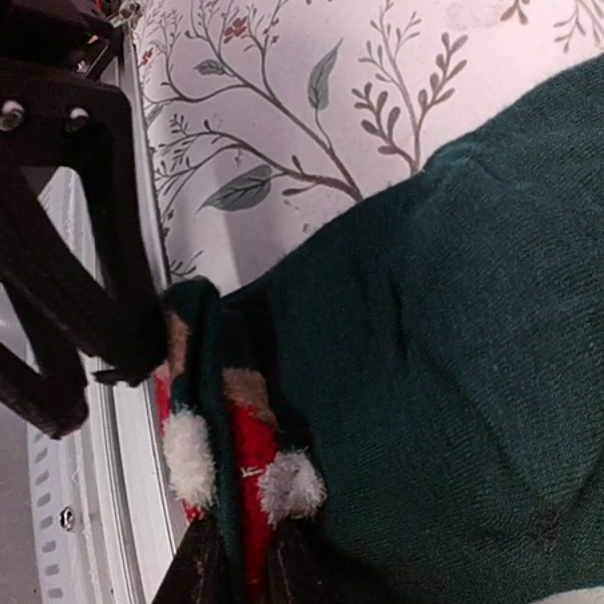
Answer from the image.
Are my fingertips within 3 centimeters of the teal fabric at x=457, y=346? Answer yes or no.
Answer: no
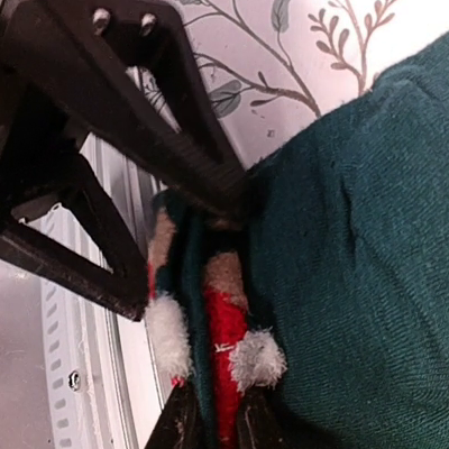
Are my fingertips within 9.4 centimeters of the teal fabric at x=406, y=256? Answer yes or no.
Answer: yes
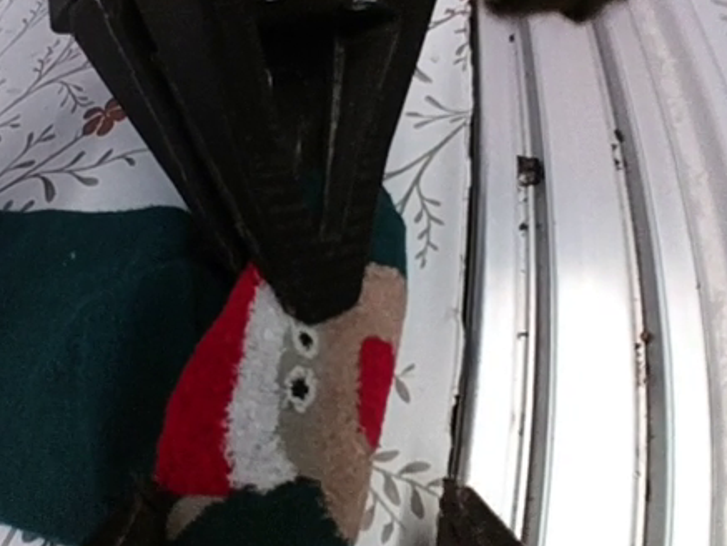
Are my fingertips within 20 centimeters of the teal fabric at x=49, y=327? Answer yes or no.
Answer: yes
